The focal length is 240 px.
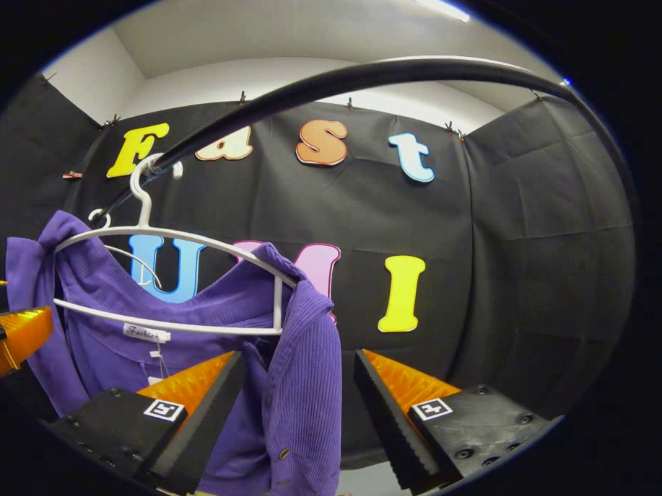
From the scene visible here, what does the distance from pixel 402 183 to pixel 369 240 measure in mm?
298

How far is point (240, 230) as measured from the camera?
2.228 feet

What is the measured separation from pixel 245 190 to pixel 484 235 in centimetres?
95.5

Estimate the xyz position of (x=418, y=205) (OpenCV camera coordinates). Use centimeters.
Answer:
(33.3, -17.9, 81.7)

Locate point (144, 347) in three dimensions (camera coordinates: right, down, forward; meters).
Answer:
(-0.183, 0.116, 0.154)

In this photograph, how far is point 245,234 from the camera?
2.229 feet

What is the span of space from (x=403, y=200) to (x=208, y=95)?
1.225m

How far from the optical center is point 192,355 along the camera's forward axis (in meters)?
0.175

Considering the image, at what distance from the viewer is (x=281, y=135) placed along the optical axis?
771 mm

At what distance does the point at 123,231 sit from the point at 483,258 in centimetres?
106.0

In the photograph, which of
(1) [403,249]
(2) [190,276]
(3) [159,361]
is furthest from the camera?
(1) [403,249]

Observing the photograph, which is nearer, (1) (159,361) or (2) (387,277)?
(1) (159,361)

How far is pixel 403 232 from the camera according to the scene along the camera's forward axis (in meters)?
0.782

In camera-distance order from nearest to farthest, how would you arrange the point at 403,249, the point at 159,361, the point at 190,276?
the point at 159,361
the point at 190,276
the point at 403,249

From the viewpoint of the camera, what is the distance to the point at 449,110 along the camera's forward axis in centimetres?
122.5

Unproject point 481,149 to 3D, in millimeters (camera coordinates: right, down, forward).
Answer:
(758, -540, 866)

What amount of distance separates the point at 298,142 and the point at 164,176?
20.77 inches

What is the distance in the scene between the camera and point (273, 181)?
729 millimetres

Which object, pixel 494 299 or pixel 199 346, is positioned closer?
pixel 199 346

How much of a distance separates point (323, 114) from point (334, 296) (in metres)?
0.821

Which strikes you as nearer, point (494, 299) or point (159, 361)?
point (159, 361)

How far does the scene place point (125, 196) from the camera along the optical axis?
0.218 metres

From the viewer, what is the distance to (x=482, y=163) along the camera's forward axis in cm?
86.1
